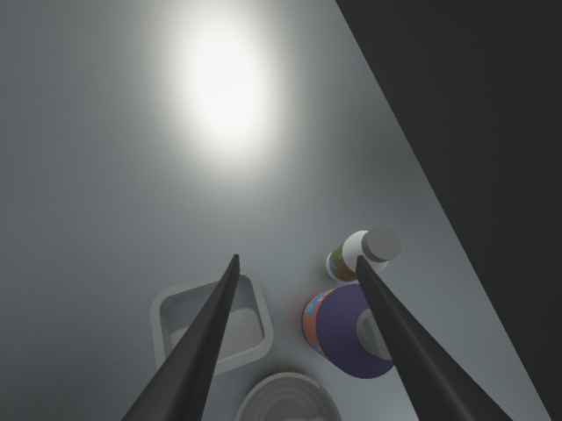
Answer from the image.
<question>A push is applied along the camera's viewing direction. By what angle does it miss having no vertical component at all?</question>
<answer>about 67 degrees</answer>
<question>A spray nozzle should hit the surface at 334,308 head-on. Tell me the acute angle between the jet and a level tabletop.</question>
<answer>about 37 degrees</answer>
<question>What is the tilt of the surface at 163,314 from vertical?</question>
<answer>about 2 degrees</answer>
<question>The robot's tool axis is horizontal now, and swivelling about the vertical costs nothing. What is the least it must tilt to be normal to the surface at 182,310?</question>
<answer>about 90 degrees</answer>
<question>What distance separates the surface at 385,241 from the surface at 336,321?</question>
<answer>about 7.7 cm</answer>
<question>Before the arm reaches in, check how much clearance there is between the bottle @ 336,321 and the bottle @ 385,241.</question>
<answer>about 1.4 cm</answer>
